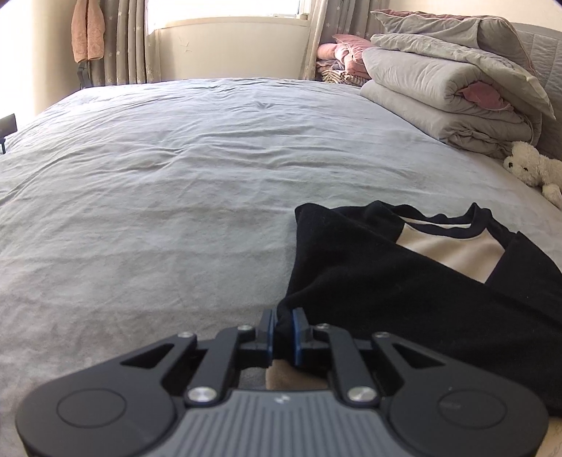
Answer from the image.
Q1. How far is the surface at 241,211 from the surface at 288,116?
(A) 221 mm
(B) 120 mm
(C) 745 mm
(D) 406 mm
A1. D

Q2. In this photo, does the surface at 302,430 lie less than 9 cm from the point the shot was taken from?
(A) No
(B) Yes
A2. B

